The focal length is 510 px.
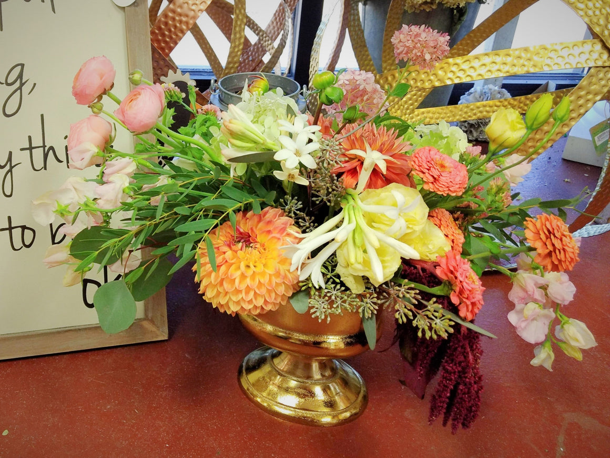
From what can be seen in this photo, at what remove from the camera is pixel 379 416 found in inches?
21.7

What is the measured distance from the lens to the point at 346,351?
487 mm

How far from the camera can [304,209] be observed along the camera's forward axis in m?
0.46

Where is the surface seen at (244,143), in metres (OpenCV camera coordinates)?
(-0.05, -0.06, 0.38)

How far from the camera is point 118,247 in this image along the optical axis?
417 mm

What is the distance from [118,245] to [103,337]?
230mm

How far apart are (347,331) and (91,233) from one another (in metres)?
0.24

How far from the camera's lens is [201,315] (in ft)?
2.25

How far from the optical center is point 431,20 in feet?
2.94

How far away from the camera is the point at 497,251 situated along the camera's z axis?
16.9 inches

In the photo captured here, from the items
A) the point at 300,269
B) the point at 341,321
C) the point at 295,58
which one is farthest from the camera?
the point at 295,58

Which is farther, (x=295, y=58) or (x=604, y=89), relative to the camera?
(x=295, y=58)

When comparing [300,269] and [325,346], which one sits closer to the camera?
[300,269]

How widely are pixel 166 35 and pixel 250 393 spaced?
1.46 ft

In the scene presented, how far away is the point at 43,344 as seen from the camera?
573mm

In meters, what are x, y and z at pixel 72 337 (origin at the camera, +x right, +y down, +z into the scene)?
(-0.27, 0.12, 0.58)

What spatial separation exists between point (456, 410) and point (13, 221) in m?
0.47

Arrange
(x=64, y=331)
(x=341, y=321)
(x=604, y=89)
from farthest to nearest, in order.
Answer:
(x=604, y=89), (x=64, y=331), (x=341, y=321)

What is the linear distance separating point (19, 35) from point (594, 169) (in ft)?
3.85

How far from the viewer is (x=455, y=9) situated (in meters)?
0.90

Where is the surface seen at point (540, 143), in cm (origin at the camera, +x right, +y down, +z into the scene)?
(32, -12, 69)

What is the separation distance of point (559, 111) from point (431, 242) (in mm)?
153

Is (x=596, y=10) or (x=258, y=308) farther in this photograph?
(x=596, y=10)
